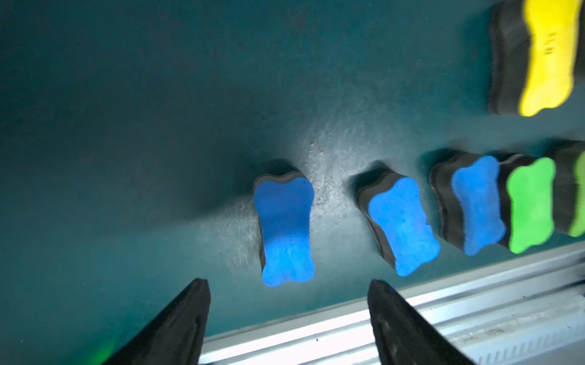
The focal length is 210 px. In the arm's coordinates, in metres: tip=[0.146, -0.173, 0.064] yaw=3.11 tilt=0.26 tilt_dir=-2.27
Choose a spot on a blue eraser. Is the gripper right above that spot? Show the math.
Blue eraser: at (285, 228)
Where the gripper would land: (279, 244)
Offset right in the image ≈ 0.004 m
Offset up in the image ≈ 0.010 m
Image right, in the arm's axes = (cos(yaw), sin(yaw)) = (cos(3.11), sin(3.11)) = (-1.000, 0.032)
Image up, in the arm's axes = (-sin(yaw), cos(yaw)) = (-0.032, -1.000)
Move = offset right · image right + offset up · image up = 0.004 · (-1.000, 0.032) + 0.010 · (-0.032, -1.000) = (-0.004, -0.010) m
Target = tip + move = (0.146, -0.173) + (-0.004, -0.010) = (0.142, -0.183) m
Distance to move = √((-0.004)² + (-0.010)²) = 0.011 m
Lined up (within 0.02 m)? 0.011 < 0.02, so yes
